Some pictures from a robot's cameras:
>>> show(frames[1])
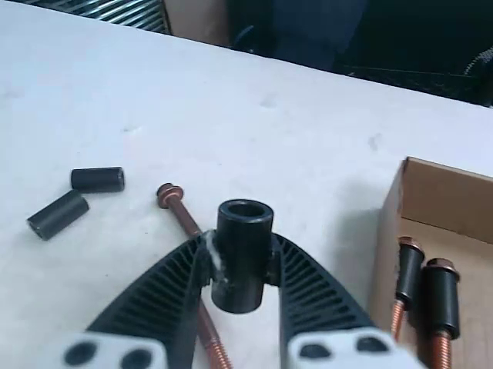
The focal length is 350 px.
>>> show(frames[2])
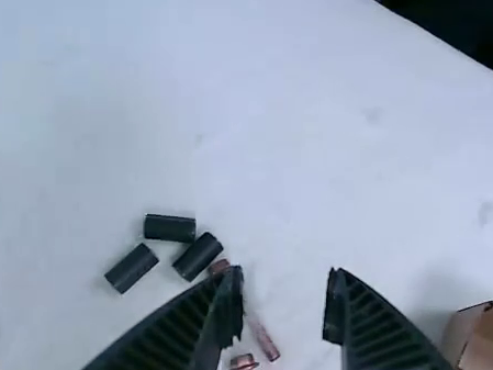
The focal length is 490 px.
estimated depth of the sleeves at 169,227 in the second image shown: 336 mm
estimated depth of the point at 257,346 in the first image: 190 mm
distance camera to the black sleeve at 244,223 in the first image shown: 115 mm
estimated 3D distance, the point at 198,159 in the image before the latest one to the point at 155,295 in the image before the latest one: 202 mm
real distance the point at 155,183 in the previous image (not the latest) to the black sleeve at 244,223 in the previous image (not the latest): 168 mm
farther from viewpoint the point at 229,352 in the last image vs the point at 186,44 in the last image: The point at 186,44 in the last image
